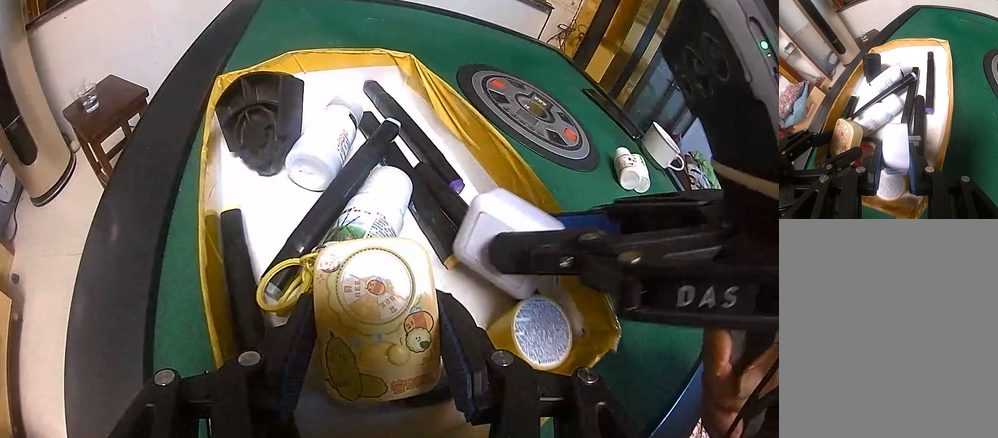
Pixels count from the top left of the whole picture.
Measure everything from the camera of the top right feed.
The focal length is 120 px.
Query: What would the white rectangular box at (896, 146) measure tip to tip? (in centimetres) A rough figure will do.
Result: About 5 cm.
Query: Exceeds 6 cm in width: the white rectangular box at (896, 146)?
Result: no
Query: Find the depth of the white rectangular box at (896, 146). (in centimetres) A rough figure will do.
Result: It's about 11 cm away.
